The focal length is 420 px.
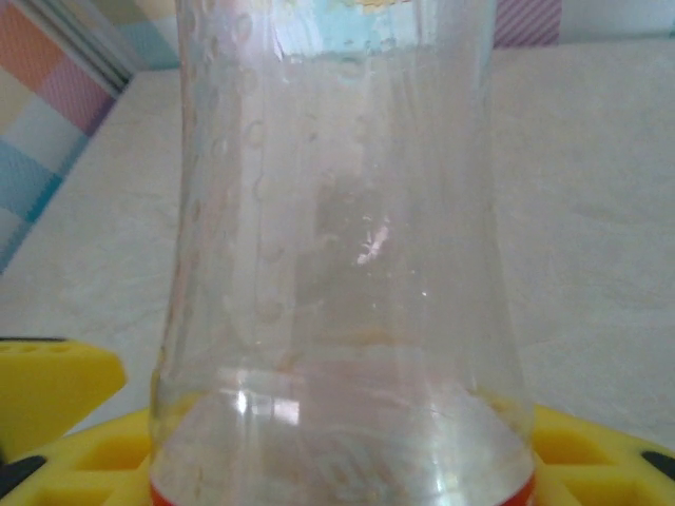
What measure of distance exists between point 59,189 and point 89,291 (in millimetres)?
232

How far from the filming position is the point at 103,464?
6.2cm

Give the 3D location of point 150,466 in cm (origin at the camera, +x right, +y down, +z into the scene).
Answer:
(-2.7, 3.2, 6.1)

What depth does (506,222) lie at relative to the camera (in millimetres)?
337

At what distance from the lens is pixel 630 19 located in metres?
0.364

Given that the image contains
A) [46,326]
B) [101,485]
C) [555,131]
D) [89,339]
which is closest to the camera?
[101,485]

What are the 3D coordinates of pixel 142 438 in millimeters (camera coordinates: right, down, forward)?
(-31, 30, 67)

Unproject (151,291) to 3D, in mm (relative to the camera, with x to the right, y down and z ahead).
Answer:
(-199, 41, 453)

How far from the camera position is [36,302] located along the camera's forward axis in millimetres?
521

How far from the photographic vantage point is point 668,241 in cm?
28.7

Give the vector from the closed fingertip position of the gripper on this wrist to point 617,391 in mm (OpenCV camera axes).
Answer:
(179, 52, 167)

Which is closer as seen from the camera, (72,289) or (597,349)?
(597,349)

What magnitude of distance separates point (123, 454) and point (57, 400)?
14.8cm

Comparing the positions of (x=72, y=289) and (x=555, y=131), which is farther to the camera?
(x=72, y=289)

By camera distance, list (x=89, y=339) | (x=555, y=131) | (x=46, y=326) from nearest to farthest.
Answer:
(x=555, y=131)
(x=89, y=339)
(x=46, y=326)

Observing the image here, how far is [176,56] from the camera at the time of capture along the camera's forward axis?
637 millimetres

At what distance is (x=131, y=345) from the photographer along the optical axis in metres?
0.429

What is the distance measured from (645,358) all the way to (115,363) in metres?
0.308

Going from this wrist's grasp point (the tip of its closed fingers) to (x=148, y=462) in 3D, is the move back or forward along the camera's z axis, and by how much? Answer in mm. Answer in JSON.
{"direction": "back", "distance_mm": 31}

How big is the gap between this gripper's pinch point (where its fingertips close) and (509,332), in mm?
242

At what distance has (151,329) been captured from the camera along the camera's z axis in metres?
0.428

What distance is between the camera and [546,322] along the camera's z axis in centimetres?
29.3

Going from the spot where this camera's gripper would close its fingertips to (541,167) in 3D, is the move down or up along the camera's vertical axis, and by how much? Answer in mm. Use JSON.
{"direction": "up", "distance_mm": 109}

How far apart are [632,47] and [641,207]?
16.6 cm

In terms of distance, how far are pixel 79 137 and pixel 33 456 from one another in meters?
0.788

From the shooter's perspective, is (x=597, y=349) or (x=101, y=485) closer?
(x=101, y=485)

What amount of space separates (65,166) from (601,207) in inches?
30.17
